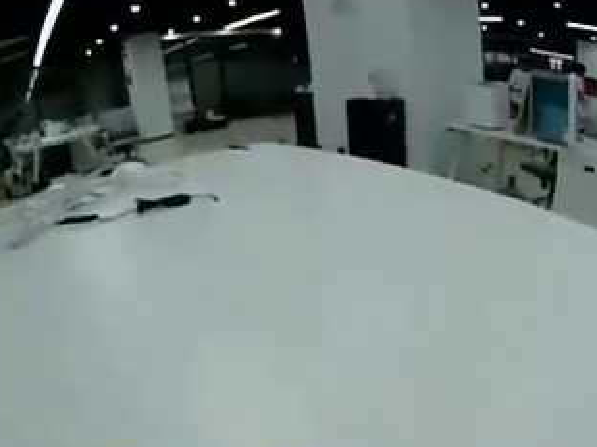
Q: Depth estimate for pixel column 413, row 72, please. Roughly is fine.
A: About 248 cm from the camera.
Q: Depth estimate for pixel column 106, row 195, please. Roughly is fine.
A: About 107 cm from the camera.
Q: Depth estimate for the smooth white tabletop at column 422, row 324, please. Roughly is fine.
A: About 47 cm from the camera.
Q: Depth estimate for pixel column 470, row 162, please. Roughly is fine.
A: About 285 cm from the camera.
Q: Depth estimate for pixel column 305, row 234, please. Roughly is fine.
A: About 75 cm from the camera.
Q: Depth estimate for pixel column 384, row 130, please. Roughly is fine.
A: About 262 cm from the camera.
